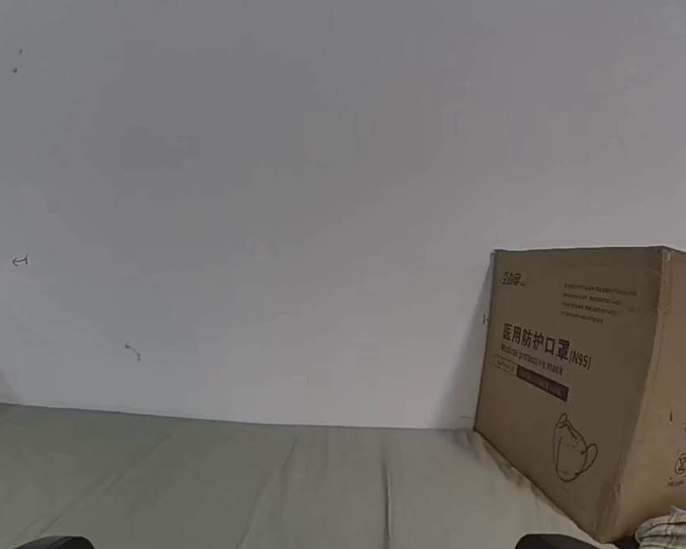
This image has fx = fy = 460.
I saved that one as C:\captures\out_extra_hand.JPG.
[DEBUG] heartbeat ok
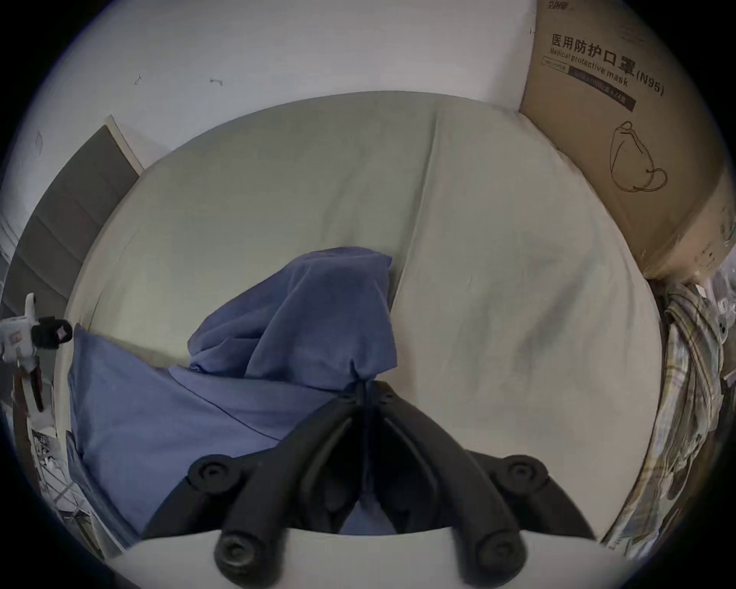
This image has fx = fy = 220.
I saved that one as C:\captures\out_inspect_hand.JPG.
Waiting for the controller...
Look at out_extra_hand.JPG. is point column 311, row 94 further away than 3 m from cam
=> No.
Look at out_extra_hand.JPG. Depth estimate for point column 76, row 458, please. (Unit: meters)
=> 0.729
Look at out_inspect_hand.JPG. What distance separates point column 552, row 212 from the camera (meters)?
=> 0.182
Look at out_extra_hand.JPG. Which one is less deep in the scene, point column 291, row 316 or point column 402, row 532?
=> point column 402, row 532
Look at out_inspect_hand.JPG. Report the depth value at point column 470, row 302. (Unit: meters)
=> 0.142
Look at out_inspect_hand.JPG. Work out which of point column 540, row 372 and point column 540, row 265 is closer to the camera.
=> point column 540, row 372
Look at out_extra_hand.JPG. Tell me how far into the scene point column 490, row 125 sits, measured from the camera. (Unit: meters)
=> 1.175
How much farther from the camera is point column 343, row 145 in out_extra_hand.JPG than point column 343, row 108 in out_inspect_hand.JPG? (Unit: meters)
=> 0.775
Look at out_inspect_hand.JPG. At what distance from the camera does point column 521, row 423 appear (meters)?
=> 0.102
